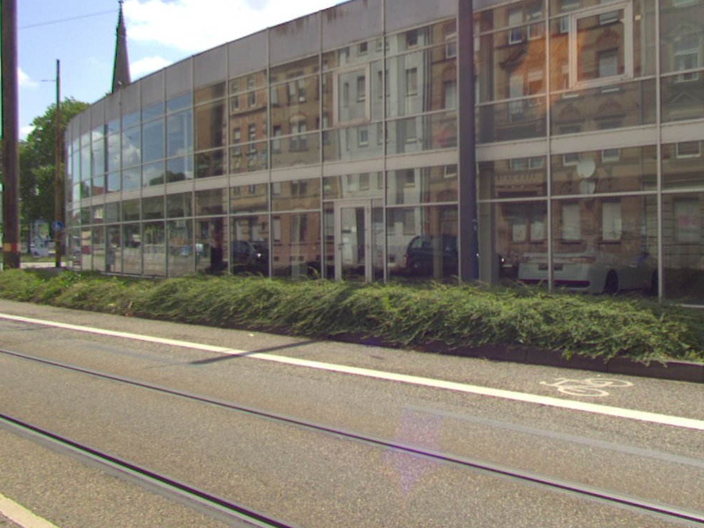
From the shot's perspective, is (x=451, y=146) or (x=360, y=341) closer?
(x=360, y=341)

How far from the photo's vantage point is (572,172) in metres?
14.3

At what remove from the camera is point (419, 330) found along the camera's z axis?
954cm

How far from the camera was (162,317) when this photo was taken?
1377 centimetres

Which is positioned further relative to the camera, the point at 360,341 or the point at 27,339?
the point at 27,339

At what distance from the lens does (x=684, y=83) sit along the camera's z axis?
1159 cm

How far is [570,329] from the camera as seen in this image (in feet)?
26.4

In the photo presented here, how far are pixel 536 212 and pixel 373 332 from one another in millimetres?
21139

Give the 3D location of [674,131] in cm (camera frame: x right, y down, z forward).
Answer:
(555, -222, 1170)

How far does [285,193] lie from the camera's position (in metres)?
20.8

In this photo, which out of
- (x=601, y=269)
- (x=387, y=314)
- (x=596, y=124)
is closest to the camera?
(x=387, y=314)

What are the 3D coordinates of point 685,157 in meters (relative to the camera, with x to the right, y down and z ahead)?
(6.21, -1.92, 12.65)

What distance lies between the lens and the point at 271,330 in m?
11.4

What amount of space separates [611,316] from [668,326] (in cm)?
63

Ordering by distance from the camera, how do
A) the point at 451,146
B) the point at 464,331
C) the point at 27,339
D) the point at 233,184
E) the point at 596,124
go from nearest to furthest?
1. the point at 464,331
2. the point at 27,339
3. the point at 596,124
4. the point at 451,146
5. the point at 233,184

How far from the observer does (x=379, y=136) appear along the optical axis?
16.5 metres

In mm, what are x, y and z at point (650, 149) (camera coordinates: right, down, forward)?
(5556, -2064, 12706)

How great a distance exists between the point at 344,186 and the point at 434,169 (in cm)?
338

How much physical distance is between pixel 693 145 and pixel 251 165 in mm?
12876

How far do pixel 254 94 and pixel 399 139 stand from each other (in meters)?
5.88

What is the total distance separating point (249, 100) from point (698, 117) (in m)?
14.4

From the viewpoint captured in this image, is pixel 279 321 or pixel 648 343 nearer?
pixel 648 343

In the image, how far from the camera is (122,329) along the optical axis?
492 inches
